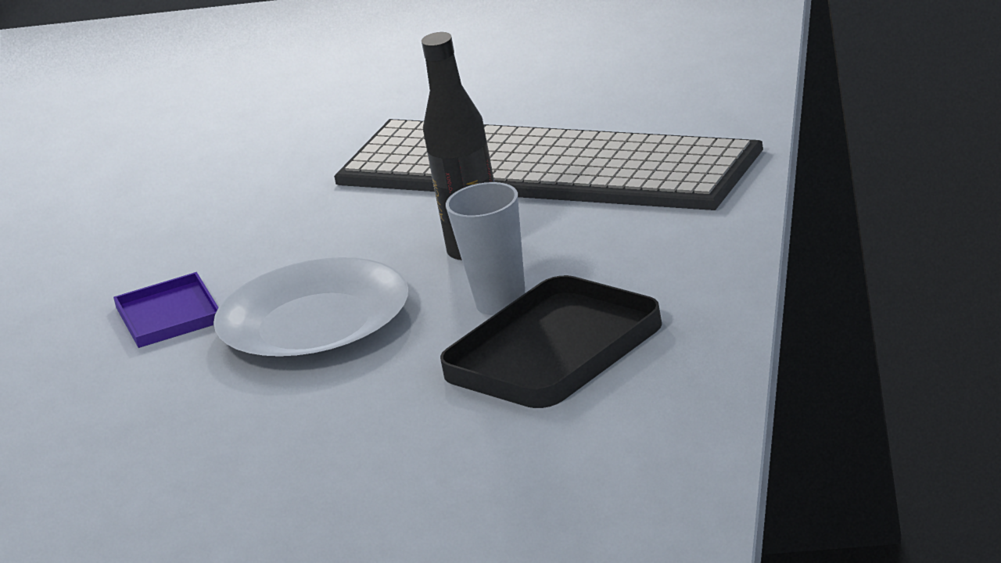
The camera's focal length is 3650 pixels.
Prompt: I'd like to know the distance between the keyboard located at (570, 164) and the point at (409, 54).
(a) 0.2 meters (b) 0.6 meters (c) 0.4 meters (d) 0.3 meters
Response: (c)

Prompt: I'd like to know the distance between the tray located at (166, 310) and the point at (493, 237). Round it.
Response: 0.4 meters

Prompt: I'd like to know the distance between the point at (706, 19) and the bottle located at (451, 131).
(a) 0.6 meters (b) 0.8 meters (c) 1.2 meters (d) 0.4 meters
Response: (a)

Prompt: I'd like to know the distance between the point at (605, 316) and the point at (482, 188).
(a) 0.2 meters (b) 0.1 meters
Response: (a)

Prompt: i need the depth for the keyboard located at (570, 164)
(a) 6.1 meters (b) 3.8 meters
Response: (b)

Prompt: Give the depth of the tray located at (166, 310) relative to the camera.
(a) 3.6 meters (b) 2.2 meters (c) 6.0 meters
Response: (a)

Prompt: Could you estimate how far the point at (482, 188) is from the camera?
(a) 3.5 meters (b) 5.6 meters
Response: (a)

